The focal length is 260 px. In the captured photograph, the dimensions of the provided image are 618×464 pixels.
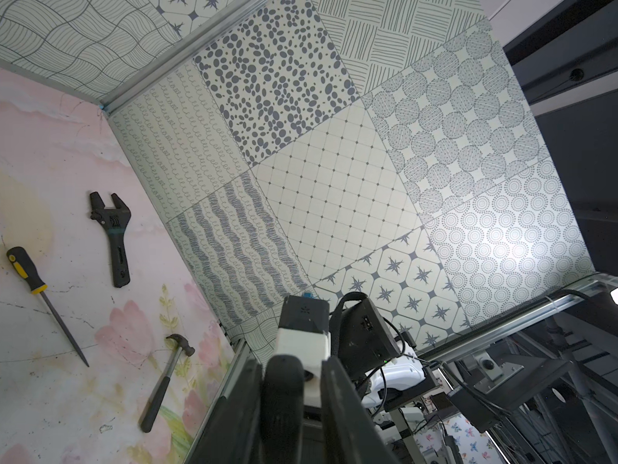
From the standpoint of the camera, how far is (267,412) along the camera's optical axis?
0.278 ft

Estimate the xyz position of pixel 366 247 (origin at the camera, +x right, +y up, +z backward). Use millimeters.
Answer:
(156, -38, -733)

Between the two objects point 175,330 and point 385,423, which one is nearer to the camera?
point 175,330

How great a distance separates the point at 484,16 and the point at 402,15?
187 millimetres

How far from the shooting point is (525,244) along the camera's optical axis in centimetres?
71.3

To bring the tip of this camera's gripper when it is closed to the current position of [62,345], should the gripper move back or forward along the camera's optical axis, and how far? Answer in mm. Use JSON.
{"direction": "forward", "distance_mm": 236}

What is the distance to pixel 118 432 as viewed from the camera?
353 millimetres

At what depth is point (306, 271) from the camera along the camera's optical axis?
75.1 cm

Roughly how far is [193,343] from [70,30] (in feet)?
2.119

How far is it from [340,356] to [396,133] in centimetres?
58.4

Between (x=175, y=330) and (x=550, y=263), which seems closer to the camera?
(x=175, y=330)

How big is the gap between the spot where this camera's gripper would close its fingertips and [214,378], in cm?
59.1

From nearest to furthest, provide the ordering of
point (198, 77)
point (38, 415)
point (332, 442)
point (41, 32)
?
1. point (332, 442)
2. point (38, 415)
3. point (41, 32)
4. point (198, 77)

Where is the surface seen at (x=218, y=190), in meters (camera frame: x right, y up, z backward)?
(-0.263, 0.111, -0.727)

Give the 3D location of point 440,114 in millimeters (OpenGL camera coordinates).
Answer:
(328, 278, -672)

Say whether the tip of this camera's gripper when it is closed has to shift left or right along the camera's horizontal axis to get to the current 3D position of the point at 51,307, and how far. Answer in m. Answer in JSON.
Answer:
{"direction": "left", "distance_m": 0.343}

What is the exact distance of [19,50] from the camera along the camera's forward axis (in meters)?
0.447

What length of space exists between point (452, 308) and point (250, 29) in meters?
0.893

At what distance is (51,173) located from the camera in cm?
42.4

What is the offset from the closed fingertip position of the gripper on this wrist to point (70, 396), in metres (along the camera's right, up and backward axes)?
(-0.300, -0.148, -0.221)

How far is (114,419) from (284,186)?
55.3cm

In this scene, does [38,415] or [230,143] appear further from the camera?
[230,143]

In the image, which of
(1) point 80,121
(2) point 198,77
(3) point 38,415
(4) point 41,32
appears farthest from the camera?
(2) point 198,77

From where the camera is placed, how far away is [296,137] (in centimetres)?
69.5

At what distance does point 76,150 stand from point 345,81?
2.065ft

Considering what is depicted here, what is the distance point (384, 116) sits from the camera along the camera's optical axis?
0.679 m

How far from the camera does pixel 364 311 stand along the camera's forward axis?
0.267m
